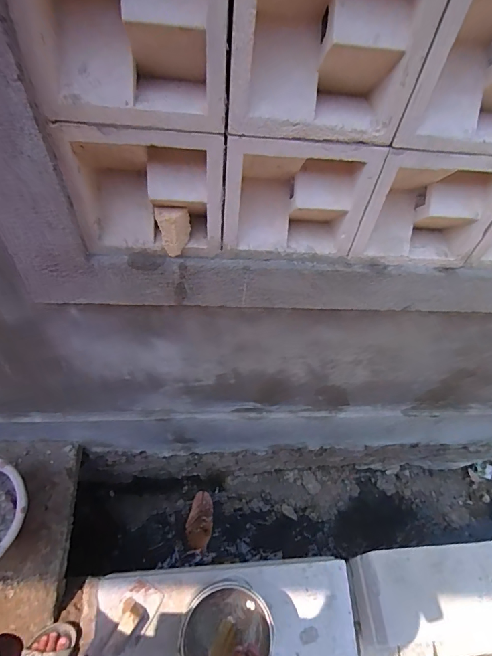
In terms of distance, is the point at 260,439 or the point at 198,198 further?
the point at 260,439

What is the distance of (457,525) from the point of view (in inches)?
59.23

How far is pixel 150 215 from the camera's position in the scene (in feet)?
1.922

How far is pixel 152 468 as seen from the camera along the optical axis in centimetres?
132.9

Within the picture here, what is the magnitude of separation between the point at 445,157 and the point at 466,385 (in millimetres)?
696

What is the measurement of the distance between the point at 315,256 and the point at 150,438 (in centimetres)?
76.3

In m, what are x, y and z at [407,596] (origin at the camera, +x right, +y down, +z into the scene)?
(0.395, 0.653, 0.969)

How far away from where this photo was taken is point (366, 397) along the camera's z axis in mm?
1039

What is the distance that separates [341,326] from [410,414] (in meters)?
0.513

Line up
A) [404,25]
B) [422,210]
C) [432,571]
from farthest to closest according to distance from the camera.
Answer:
[432,571]
[422,210]
[404,25]

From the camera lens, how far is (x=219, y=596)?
0.873 m

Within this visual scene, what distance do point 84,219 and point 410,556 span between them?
3.549 feet

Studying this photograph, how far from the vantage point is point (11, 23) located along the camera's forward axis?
369mm

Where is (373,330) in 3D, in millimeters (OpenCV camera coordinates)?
(255, 5, 787)

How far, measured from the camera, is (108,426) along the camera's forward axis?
42.36 inches

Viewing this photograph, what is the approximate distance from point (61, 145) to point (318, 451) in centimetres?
110.6

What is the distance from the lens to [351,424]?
3.774ft

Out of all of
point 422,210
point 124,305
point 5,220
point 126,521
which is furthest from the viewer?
point 126,521

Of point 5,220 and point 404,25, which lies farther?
point 5,220

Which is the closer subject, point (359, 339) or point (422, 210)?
point (422, 210)

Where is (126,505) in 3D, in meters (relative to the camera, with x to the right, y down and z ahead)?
(-0.422, 0.630, 1.456)

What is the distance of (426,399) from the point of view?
1071 millimetres

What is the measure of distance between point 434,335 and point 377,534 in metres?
1.009
